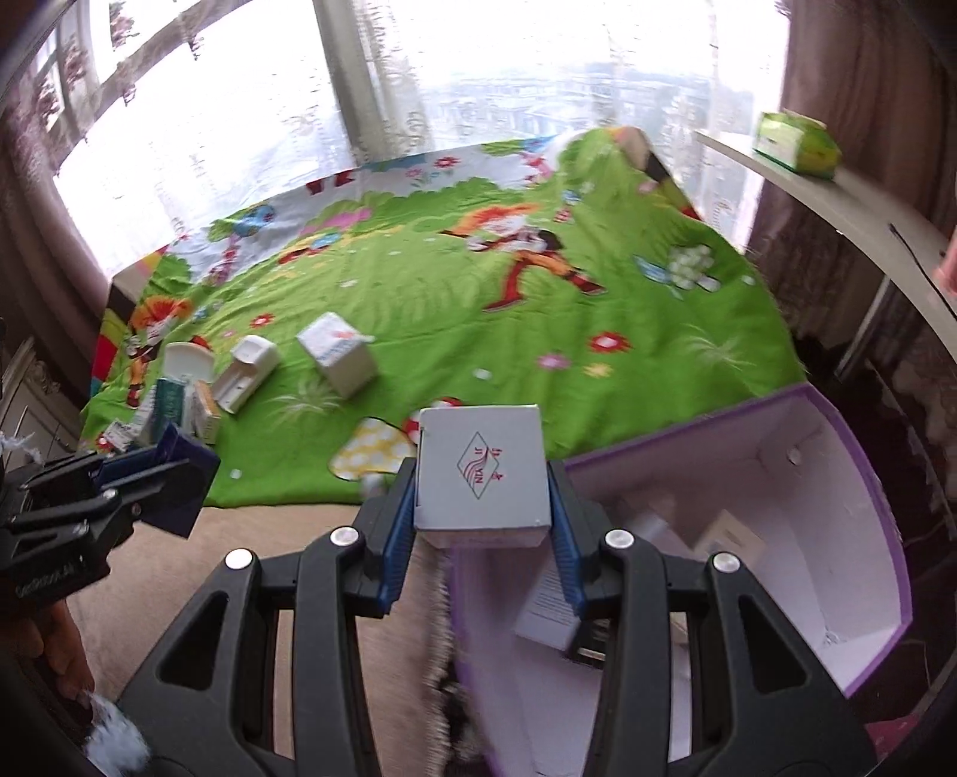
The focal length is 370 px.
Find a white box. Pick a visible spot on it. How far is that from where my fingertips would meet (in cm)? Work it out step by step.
Where the fingertips would meet: at (487, 473), depth ~ 12.9 cm
White box: at (483, 479), depth ~ 10.3 cm
Ahead = object depth - fingertip depth = 10.3 - 12.9 = -2.6 cm
Right of the fingertips ~ -0.1 cm
Down from the fingertips ~ -0.6 cm
Straight-line distance = sqrt(ahead**2 + right**2 + down**2) = sqrt((-2.6)**2 + (-0.1)**2 + (-0.6)**2) = 2.7 cm
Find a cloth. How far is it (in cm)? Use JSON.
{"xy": [629, 322], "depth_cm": 30.0}
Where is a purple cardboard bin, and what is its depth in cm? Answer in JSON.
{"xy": [779, 459], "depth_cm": 26.3}
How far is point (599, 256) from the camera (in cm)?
37.2
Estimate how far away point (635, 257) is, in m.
0.336
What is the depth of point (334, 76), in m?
0.472
